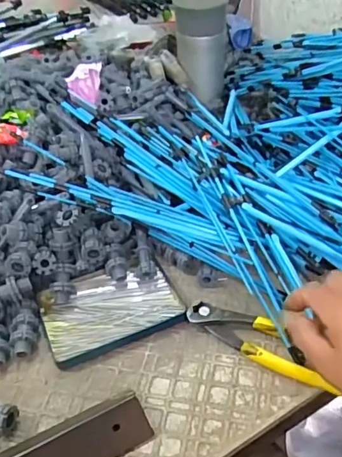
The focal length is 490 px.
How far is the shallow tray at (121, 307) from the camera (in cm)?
47.3
